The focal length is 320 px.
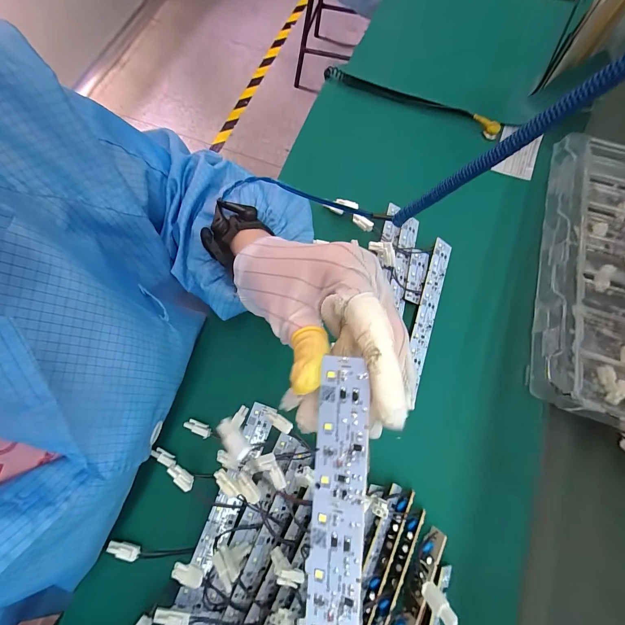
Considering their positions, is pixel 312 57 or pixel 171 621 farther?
pixel 312 57

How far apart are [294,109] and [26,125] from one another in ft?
5.365

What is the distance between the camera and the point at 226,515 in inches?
11.27

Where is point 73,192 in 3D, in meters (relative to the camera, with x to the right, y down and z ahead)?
(-0.154, -0.077, 0.204)

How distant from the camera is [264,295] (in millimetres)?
182

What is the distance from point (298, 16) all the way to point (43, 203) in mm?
2148

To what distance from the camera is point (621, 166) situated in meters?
0.350

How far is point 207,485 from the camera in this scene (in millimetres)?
297

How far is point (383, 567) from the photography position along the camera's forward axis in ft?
0.873

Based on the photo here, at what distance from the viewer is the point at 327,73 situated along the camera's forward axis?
0.472 m

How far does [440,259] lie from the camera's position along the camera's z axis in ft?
1.178

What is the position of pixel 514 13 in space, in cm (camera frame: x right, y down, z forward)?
(35.3, -52.4, 55.2)

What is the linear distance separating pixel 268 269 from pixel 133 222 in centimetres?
13.5

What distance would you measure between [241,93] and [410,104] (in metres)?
1.475

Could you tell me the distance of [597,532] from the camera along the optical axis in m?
0.403

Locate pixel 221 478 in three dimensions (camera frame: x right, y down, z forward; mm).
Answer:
(-73, 133, 254)

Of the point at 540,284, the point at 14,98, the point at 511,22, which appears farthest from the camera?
the point at 511,22

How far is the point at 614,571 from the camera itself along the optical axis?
0.377 m

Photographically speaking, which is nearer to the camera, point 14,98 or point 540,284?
point 14,98

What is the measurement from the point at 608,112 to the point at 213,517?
779 millimetres

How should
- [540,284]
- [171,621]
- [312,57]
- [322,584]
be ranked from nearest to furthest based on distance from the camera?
1. [322,584]
2. [171,621]
3. [540,284]
4. [312,57]

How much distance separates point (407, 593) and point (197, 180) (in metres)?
0.415
